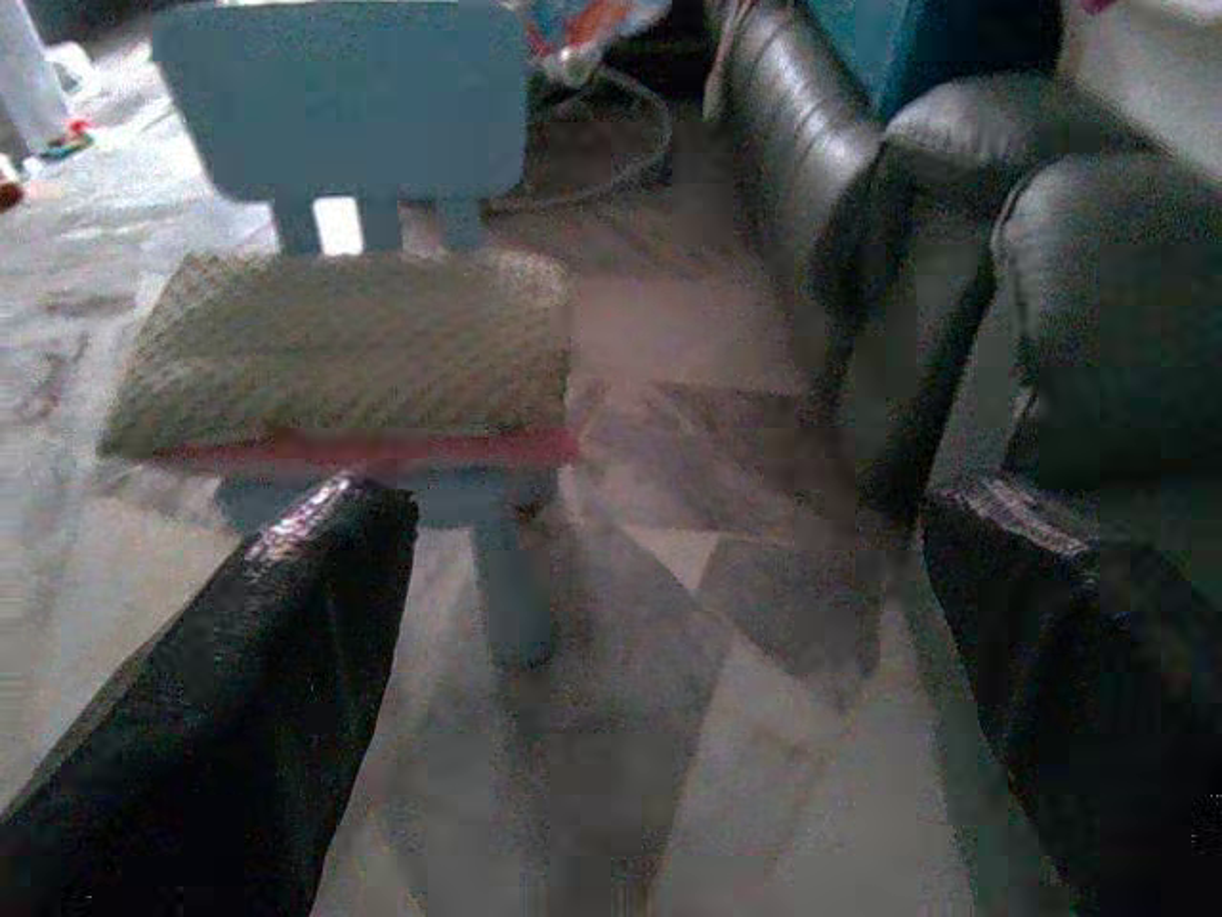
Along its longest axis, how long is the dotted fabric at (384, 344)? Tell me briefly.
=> The maximum extent of the dotted fabric at (384, 344) is roughly 41.5 centimeters.
